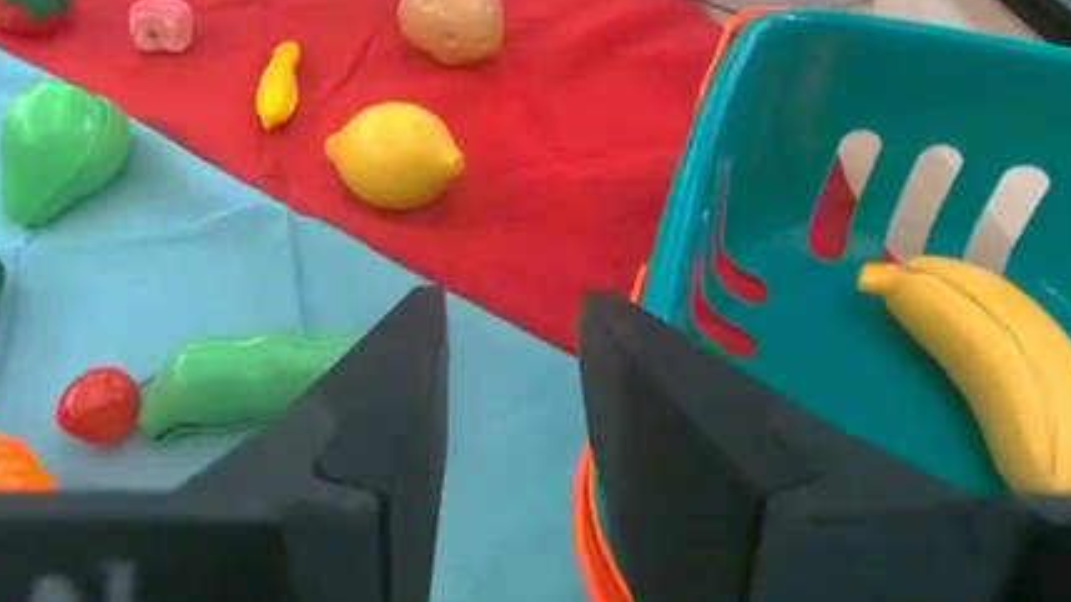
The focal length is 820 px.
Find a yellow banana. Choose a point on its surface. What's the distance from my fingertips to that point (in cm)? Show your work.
Where the fingertips would meet: pixel (527, 343), depth ≈ 10.9 cm
Yellow banana: pixel (999, 368), depth ≈ 24.6 cm
Ahead = object depth − fingertip depth = 24.6 − 10.9 = 13.7 cm
Right of the fingertips ≈ 15.8 cm
Down from the fingertips ≈ 3.1 cm
Straight-line distance = √(ahead² + right² + down²) = √(13.7² + 15.8² + 3.1²) = 21.1 cm
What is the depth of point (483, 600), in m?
0.228
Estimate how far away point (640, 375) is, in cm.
8.5
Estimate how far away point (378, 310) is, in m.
0.302
